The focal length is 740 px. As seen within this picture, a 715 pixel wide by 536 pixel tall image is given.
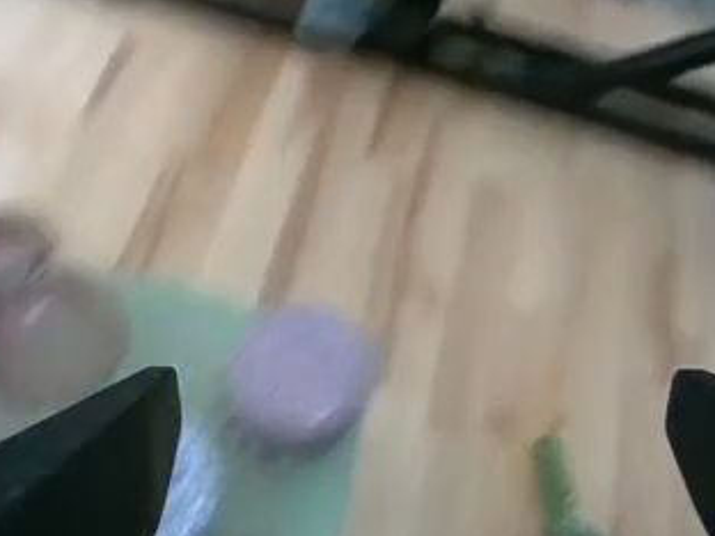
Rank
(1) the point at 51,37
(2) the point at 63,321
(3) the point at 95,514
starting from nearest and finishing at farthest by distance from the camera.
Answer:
1. (3) the point at 95,514
2. (2) the point at 63,321
3. (1) the point at 51,37

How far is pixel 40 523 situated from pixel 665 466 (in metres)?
0.52

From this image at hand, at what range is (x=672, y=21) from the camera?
72.5cm

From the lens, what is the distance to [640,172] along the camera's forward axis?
0.63 metres

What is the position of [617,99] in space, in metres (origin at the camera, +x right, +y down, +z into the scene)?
(0.232, -0.150, 0.659)

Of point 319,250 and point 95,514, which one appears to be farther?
point 319,250

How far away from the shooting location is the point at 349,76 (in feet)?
2.05

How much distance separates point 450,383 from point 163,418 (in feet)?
1.40

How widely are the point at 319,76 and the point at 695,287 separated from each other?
1.141ft

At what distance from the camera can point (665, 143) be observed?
0.65 metres

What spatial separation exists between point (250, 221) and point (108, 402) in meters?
0.46

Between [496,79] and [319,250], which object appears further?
[496,79]

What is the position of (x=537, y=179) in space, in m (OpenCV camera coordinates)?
(0.147, -0.072, 0.607)

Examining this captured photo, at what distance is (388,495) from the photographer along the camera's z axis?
47.1 cm

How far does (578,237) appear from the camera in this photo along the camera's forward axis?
23.11 inches

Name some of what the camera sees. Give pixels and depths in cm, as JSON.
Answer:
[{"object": "cups", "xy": [301, 376], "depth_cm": 31.2}]

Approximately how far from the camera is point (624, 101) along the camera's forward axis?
65.8cm

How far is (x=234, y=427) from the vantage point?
1.117 feet
